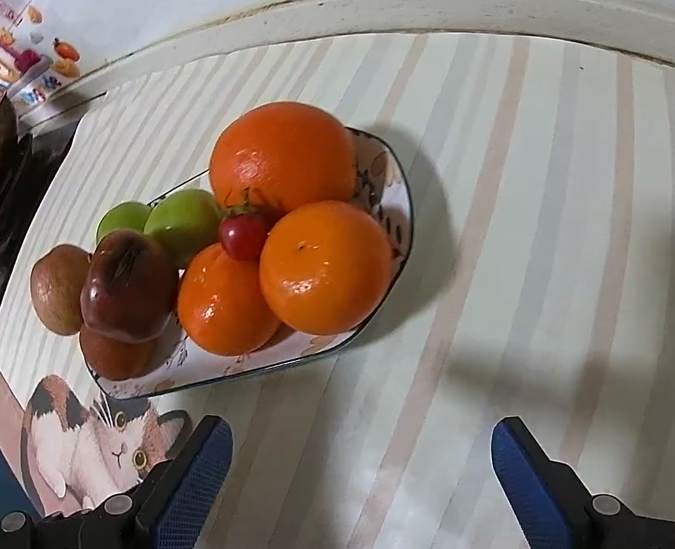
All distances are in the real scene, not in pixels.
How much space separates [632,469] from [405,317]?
0.485ft

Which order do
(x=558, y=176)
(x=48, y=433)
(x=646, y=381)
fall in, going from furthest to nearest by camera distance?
(x=48, y=433) → (x=558, y=176) → (x=646, y=381)

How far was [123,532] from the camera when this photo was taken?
6.1cm

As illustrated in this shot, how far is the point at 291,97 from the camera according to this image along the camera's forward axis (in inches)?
13.16

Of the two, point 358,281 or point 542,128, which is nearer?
point 358,281

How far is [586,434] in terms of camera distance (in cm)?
15.8

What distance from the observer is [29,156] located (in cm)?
54.6

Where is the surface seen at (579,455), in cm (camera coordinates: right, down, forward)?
(11.6, 8.5, 15.5)

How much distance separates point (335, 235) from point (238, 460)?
0.152 metres

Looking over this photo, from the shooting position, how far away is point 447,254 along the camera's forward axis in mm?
223

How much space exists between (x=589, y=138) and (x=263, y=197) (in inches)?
7.97

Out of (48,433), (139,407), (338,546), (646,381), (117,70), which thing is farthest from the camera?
(117,70)

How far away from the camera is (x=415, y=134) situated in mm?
264

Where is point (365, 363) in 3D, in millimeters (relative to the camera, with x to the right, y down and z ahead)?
(15, 48, 218)

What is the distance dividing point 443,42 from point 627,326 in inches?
10.21

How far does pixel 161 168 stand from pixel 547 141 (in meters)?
0.347

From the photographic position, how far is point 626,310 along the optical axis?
0.559ft

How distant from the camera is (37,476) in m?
0.310

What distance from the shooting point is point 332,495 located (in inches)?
7.70

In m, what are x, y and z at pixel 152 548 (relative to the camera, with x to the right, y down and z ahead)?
(-0.038, 0.053, 0.061)

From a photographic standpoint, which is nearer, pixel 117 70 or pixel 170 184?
pixel 170 184

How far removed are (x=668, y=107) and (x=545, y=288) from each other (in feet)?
0.580

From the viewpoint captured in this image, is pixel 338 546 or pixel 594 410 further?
pixel 338 546
